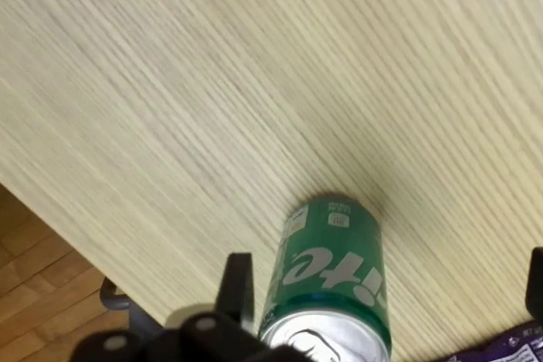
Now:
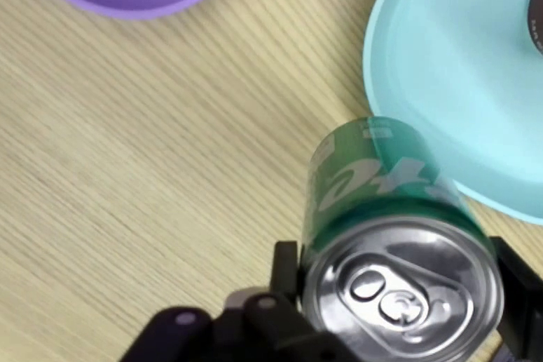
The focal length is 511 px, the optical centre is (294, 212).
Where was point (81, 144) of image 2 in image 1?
[294, 51]
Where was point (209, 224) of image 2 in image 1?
[408, 163]
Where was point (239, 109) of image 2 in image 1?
[485, 35]
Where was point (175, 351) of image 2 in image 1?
on the gripper
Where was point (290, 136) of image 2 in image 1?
[532, 76]
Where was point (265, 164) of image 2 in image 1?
[493, 105]
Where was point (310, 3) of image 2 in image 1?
out of view
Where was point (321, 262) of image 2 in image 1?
moved
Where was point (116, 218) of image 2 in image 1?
[309, 141]
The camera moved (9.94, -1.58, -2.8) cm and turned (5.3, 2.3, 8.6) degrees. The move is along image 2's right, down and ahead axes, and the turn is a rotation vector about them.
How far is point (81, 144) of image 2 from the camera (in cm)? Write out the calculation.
In image 1: (294, 51)
Lens distortion: small
Corrected for the turn = (294, 51) rotated by (-5.3, -2.3, -8.6) degrees = (254, 105)
Disparity in x = 254 - 81 = 173 px
Pixels from centre = 254 - 294 = -40 px
Depth = (focal length × move right - pixels from centre × move ahead) / disparity = (511 × 9.94 - (-40) × (-2.8)) / 173 = (5079.34 - 112) / 173 = 4967.34 / 173 = 28.7 cm
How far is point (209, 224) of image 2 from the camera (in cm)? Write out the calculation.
In image 1: (408, 163)
Lens distortion: small
Corrected for the turn = (408, 163) rotated by (-5.3, -2.3, -8.6) degrees = (381, 196)
Disparity in x = 381 - 209 = 172 px
Pixels from centre = 381 - 294 = 87 px
Depth = (focal length × move right - pixels from centre × move ahead) / disparity = (511 × 9.94 - 87 × (-2.8)) / 172 = (5079.34 - (-243.6)) / 172 = 5322.94 / 172 = 30.9 cm
